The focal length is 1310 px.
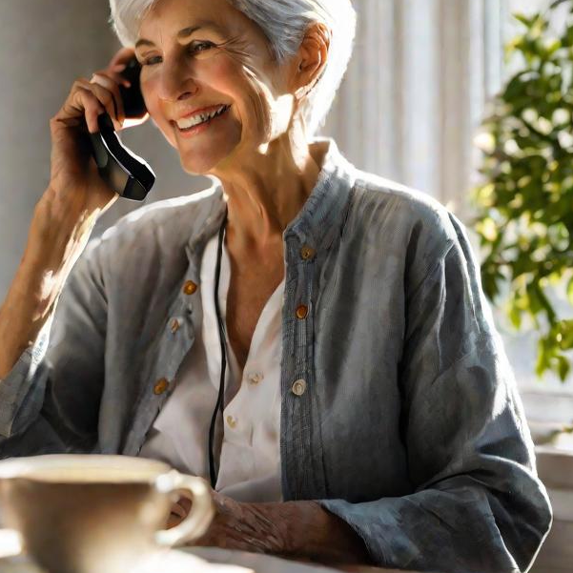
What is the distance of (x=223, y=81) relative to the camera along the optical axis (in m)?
1.69

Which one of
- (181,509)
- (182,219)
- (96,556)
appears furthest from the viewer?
(182,219)

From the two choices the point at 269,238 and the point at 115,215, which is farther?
the point at 115,215

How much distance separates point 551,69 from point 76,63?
1171mm

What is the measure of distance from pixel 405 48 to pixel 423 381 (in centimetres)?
121

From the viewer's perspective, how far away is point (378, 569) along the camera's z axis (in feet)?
3.68

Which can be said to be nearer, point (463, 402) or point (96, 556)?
point (96, 556)

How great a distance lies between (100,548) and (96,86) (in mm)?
1067

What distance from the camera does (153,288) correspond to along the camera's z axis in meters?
1.78

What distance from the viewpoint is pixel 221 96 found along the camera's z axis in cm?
170

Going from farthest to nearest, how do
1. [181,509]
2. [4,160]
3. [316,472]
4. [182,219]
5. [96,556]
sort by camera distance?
[4,160] → [182,219] → [316,472] → [181,509] → [96,556]

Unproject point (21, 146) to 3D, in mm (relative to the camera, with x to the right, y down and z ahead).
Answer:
(-588, -311, 2884)

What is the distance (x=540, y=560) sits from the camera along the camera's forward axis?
2303mm

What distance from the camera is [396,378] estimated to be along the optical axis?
1.53 m

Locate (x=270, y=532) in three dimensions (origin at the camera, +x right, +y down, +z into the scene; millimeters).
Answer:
(-16, 236, 1266)

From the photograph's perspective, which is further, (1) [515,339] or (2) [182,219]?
(1) [515,339]

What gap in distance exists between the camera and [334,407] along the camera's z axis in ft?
5.01

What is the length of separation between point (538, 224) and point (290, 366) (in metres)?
0.72

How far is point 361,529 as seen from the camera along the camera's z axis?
51.2 inches

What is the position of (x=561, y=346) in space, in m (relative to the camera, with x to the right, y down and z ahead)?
(0.44, 0.10, 2.12)

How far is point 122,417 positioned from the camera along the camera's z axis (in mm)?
1692

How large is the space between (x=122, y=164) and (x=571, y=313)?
3.60ft

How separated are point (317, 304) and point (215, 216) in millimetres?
273
